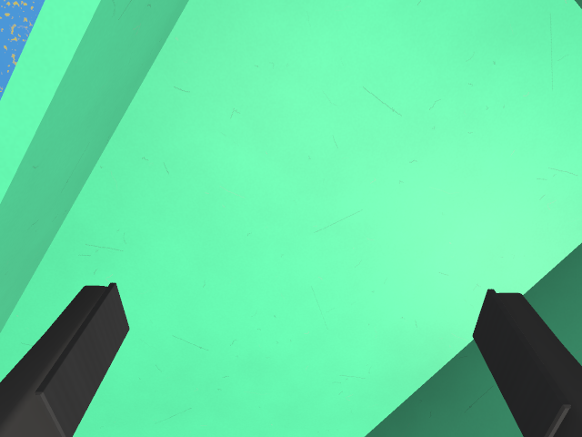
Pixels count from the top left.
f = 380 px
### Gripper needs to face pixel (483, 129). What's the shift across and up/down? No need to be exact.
Right 0.06 m / up 0.03 m.

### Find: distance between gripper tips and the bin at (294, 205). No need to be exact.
0.05 m.

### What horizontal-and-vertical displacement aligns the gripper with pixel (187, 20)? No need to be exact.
Left 0.03 m / up 0.07 m.

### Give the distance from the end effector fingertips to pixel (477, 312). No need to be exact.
0.11 m.

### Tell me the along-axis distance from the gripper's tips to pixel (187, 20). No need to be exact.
0.05 m.

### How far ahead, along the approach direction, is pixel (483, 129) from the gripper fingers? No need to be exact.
0.06 m.

